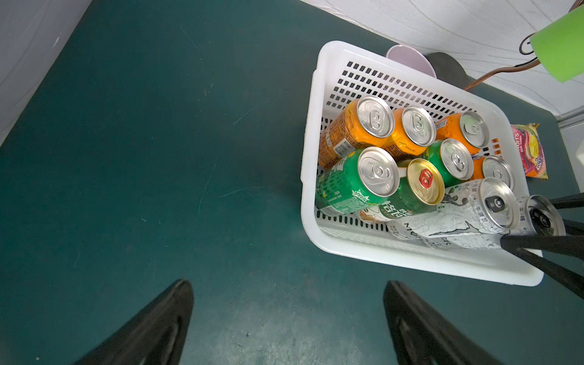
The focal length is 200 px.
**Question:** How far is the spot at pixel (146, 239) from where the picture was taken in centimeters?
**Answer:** 24.9 cm.

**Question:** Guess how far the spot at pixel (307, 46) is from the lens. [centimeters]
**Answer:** 40.7 cm.

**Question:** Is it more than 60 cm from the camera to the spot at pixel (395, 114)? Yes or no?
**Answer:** No.

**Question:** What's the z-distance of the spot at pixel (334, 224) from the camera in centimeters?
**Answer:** 31.6 cm.

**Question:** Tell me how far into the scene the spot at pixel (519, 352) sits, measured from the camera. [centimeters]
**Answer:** 34.7 cm.

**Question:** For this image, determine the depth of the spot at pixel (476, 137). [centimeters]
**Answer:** 28.7 cm.

